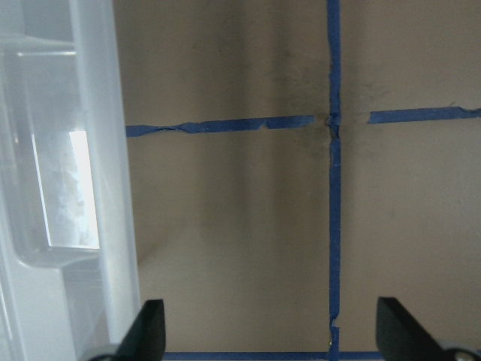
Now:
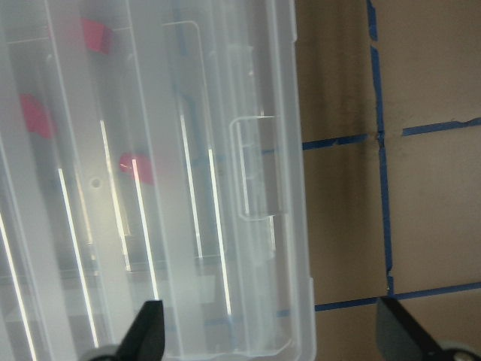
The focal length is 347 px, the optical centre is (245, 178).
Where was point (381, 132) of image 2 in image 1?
[335, 115]
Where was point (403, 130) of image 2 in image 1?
[372, 114]
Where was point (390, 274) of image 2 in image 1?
[335, 323]
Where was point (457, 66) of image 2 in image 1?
[469, 16]
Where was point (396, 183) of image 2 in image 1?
[353, 196]
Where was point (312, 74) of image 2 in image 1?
[230, 11]
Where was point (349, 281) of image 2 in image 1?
[275, 327]
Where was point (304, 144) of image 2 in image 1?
[213, 123]
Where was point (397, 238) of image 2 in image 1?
[350, 276]
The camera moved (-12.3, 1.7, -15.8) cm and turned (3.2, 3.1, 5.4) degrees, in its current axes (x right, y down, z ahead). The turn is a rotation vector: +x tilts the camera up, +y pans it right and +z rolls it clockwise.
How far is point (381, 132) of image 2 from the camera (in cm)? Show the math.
In image 1: (335, 115)
Lens distortion: small
Without the rotation = (335, 115) rotated by (-3.2, -3.1, -5.4) degrees = (309, 128)
Disparity in x = 309 - 381 = -72 px
Pixels from centre = 309 - 245 = 64 px
Depth = (focal length * move right - pixels from centre * move ahead) / disparity = (347 * (-12.3) - 64 * (-15.8)) / (-72) = (-4268.1 - (-1011.2)) / (-72) = -3256.9 / (-72) = 45.2 cm
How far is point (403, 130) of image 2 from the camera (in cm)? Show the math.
In image 1: (372, 114)
Lens distortion: small
Without the rotation = (372, 114) rotated by (-3.2, -3.1, -5.4) degrees = (345, 124)
Disparity in x = 345 - 403 = -58 px
Pixels from centre = 345 - 245 = 100 px
Depth = (focal length * move right - pixels from centre * move ahead) / disparity = (347 * (-12.3) - 100 * (-15.8)) / (-58) = (-4268.1 - (-1580)) / (-58) = -2688.1 / (-58) = 46.3 cm
